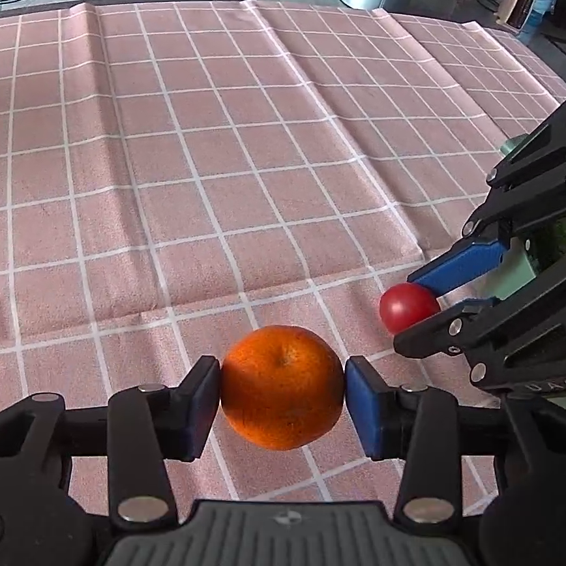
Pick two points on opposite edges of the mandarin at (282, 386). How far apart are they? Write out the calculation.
Physical size ~ 3.9 cm
Opposite edges: (282, 325), (282, 450)
Size in the image = 450 - 325 = 125 px
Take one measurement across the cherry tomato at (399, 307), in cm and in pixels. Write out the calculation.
Physical size ~ 2.8 cm
Opposite edges: (380, 317), (430, 291)
Size in the image = sqrt((430 - 380)**2 + (317 - 291)**2) = 56 px
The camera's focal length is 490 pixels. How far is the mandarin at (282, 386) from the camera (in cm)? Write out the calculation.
Distance from the camera = focal length * physical size / size in the image = 490 * 3.9 / 125 = 15.3 cm
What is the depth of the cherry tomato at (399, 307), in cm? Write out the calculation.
Distance from the camera = focal length * physical size / size in the image = 490 * 2.8 / 56 = 24.5 cm
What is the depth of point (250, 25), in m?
0.43
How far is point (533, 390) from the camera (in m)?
0.14
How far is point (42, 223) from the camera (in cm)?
24.2
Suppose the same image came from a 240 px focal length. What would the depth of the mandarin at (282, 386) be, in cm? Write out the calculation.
Distance from the camera = focal length * physical size / size in the image = 240 * 3.9 / 125 = 7.5 cm
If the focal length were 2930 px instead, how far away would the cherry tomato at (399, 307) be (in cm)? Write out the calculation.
Distance from the camera = focal length * physical size / size in the image = 2930 * 2.8 / 56 = 146.5 cm
